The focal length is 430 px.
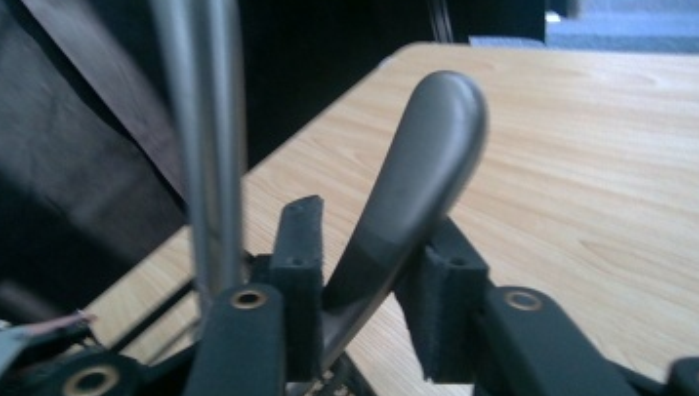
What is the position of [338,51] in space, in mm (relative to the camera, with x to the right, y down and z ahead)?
(-36, -470, 1375)

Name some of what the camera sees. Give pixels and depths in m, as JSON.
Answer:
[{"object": "grey metal utensil handle", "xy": [418, 168], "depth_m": 0.082}]

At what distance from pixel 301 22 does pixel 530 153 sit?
41.97 inches

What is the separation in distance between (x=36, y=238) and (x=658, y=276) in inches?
46.35

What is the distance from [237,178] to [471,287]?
0.081 m

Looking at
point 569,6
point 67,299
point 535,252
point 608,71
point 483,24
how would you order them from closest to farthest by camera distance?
1. point 535,252
2. point 608,71
3. point 67,299
4. point 483,24
5. point 569,6

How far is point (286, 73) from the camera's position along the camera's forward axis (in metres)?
1.272

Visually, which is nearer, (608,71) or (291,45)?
(608,71)

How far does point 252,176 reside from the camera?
474 millimetres

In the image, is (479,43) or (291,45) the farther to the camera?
(479,43)

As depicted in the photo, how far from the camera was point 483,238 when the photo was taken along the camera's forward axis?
0.976 feet

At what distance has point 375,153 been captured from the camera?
418 millimetres

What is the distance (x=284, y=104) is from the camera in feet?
4.284

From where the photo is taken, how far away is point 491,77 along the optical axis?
44.4 centimetres

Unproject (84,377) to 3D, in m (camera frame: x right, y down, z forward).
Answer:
(-0.036, 0.024, 0.055)

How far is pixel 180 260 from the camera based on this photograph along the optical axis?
0.406 m

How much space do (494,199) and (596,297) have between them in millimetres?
100

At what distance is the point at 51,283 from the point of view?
102.2 cm
